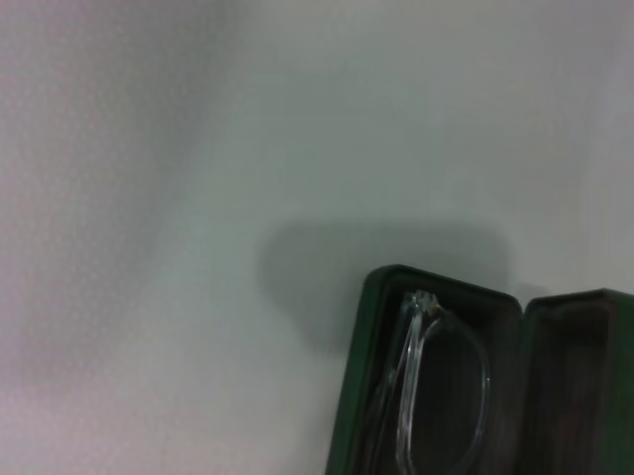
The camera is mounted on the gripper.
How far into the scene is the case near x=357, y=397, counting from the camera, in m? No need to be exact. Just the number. 0.21
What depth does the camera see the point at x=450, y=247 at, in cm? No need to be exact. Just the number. 24
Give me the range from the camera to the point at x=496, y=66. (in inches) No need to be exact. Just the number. 10
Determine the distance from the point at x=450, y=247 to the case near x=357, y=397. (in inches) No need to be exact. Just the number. 3
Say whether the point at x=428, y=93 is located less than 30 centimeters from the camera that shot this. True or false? True
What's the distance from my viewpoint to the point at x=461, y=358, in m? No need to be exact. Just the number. 0.23
